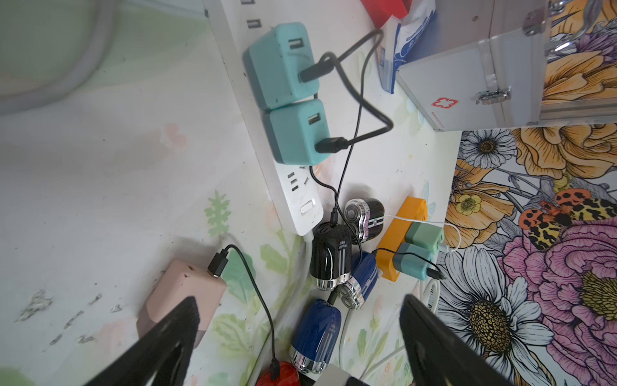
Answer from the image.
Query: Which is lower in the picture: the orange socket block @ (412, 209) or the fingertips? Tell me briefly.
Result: In the picture, the fingertips appear lower than the orange socket block @ (412, 209).
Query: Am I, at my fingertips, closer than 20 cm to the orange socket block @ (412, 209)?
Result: no
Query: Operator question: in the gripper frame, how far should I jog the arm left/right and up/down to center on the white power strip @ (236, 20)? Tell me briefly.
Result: Shift 0.046 m left and 0.117 m up.
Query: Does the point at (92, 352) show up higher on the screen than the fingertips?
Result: No.
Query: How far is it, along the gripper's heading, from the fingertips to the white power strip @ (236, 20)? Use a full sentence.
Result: Only counting the approach direction, the white power strip @ (236, 20) is forward of the fingertip plane by 0.124 m.
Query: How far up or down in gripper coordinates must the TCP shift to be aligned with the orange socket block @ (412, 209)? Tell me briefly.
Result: Go 0.129 m down.
